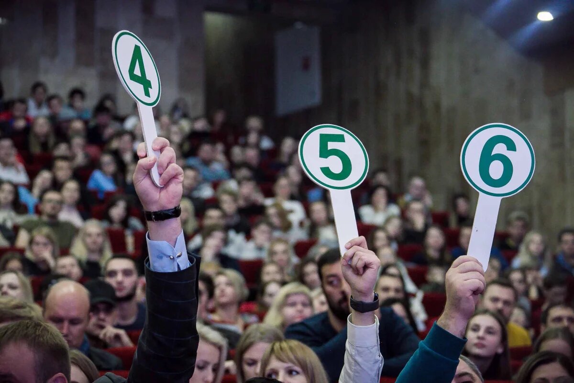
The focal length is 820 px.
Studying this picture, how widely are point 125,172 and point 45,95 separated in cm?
154

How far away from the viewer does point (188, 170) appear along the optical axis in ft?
18.1

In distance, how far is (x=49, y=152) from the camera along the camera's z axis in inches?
237

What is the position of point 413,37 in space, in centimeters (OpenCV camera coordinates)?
(118, -144, 766)

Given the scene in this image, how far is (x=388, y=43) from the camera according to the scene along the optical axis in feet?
26.1

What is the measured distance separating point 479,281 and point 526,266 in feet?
11.5

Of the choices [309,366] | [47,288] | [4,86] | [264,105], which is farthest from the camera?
[264,105]

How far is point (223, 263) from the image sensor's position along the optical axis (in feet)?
14.0

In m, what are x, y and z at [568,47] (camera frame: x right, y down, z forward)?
(1.99, -1.01, 5.75)

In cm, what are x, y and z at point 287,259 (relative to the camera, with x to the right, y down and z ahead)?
(0, 36, 431)

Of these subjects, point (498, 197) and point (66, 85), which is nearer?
point (498, 197)

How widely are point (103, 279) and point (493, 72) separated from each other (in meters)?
4.65

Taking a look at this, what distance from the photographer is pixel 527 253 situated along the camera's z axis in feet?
16.8

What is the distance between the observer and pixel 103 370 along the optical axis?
2.22 metres

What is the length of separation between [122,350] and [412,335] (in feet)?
2.77

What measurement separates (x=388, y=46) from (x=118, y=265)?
538 cm

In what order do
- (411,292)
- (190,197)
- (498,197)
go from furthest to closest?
(190,197) → (411,292) → (498,197)

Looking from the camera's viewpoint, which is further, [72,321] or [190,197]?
[190,197]

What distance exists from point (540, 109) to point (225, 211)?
289 centimetres

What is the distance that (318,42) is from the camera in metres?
8.78

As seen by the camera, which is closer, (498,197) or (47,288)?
(498,197)

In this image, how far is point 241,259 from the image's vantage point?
180 inches

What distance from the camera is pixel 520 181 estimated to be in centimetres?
149
